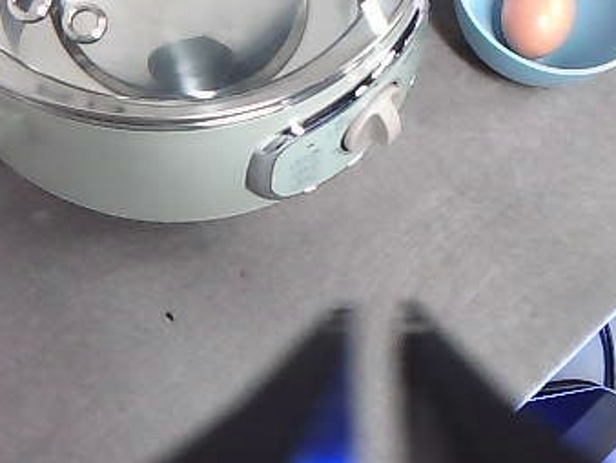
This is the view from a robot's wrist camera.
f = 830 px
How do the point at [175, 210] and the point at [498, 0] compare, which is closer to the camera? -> the point at [175, 210]
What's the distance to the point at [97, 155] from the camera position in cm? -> approx. 35.5 cm
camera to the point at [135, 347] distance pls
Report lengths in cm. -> approx. 43.8 cm
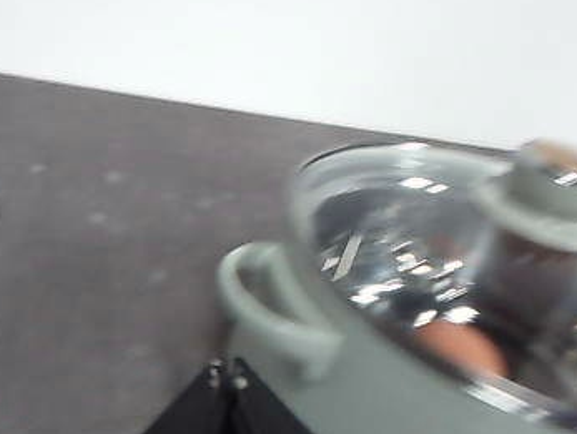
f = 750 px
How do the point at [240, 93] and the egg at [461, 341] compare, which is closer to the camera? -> the egg at [461, 341]
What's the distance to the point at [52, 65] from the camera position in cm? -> approx. 79.6 cm
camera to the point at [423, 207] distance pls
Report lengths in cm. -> approx. 47.0 cm
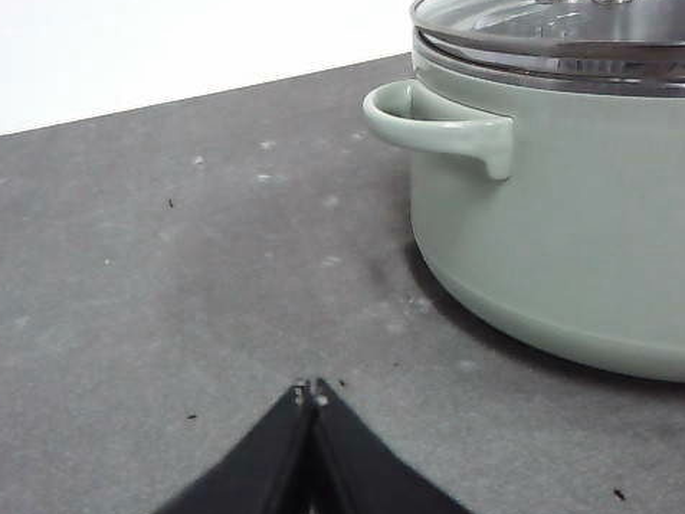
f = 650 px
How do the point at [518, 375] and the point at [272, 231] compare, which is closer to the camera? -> the point at [518, 375]
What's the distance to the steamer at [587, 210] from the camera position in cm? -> approx. 24.0 cm
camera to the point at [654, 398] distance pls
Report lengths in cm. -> approx. 28.3 cm
